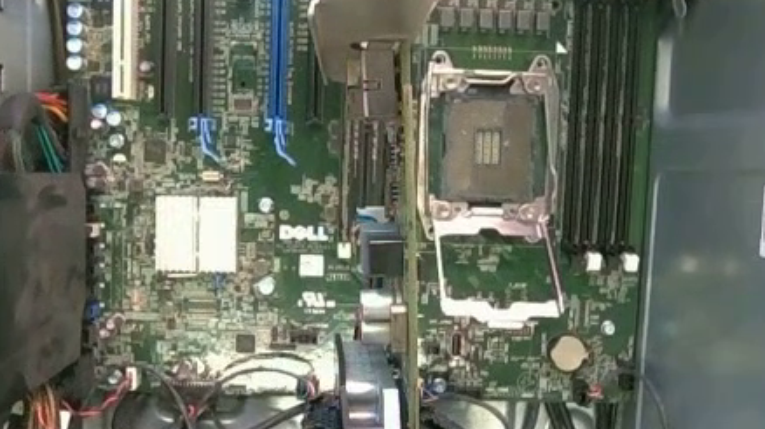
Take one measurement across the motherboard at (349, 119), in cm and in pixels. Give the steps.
Physical size ~ 30.3 cm
Opposite edges: (90, 114), (647, 126)
Size in pixels = sqrt((647 - 90)**2 + (126 - 114)**2) = 557 px
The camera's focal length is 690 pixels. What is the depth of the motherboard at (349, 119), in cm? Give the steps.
Depth = focal length * physical size / size in pixels = 690 * 30.3 / 557 = 37.5 cm
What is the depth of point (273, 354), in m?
0.385
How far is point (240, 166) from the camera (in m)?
0.376
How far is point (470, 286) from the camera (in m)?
0.385
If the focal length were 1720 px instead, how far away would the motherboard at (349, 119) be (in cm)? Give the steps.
Depth = focal length * physical size / size in pixels = 1720 * 30.3 / 557 = 93.6 cm
